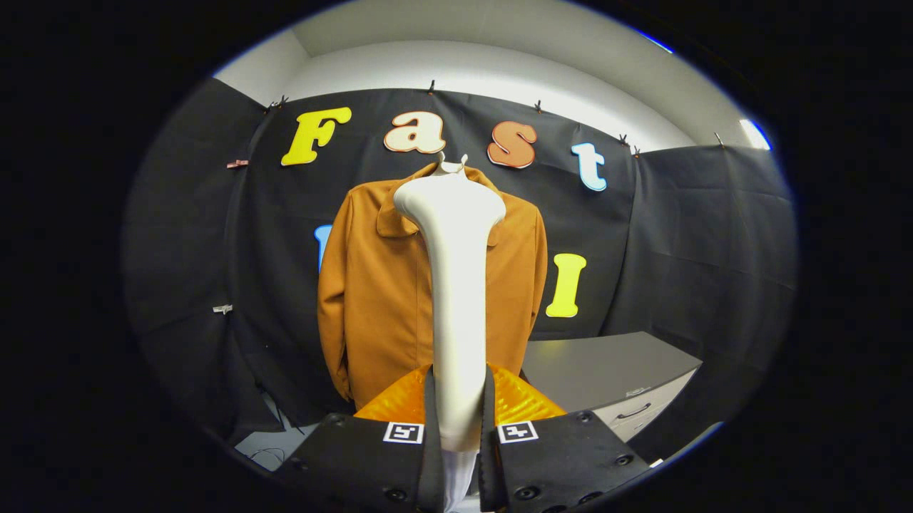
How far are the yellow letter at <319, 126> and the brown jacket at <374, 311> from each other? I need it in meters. 0.891 m
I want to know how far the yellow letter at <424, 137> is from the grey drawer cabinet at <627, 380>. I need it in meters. 1.040 m
